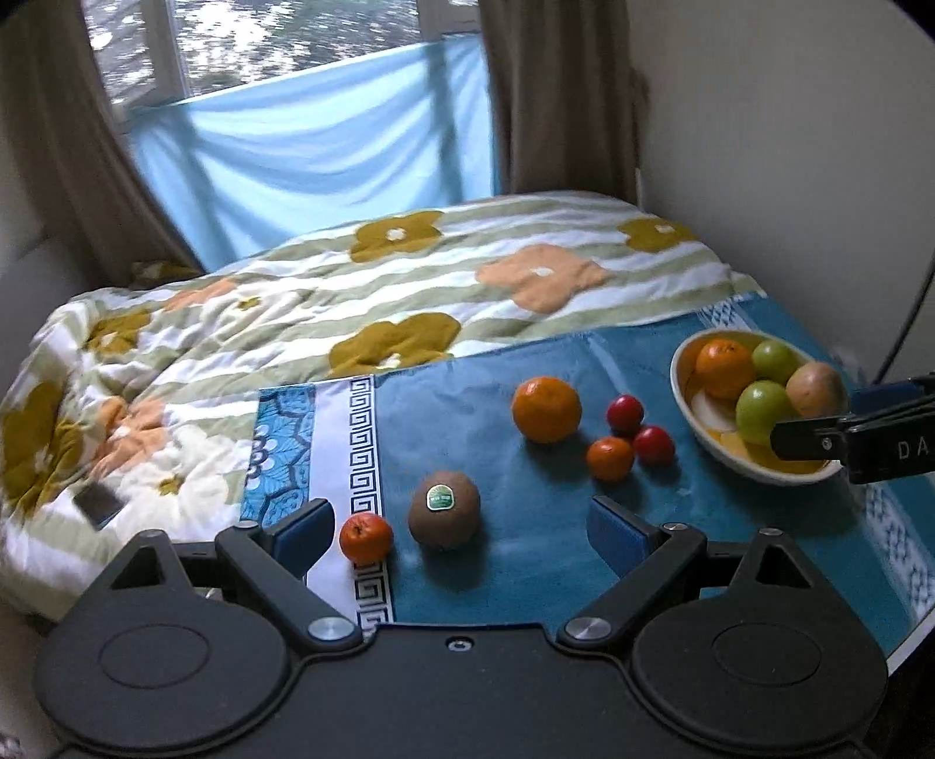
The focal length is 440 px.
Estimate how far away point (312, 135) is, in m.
1.253
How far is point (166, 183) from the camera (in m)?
1.184
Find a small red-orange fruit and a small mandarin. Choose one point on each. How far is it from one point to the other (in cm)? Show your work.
Small red-orange fruit: at (364, 538), depth: about 28.6 cm
Small mandarin: at (611, 458), depth: about 31.2 cm
Difference across the image: about 18.6 cm
Depth difference = 31.2 - 28.6 = 2.6 cm
Straight-line distance = sqrt(difference across the image^2 + depth difference^2) = sqrt(18.6^2 + 2.6^2) = 18.8 cm
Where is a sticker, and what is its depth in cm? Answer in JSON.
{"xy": [440, 498], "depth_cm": 29.1}
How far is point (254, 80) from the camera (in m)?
1.073
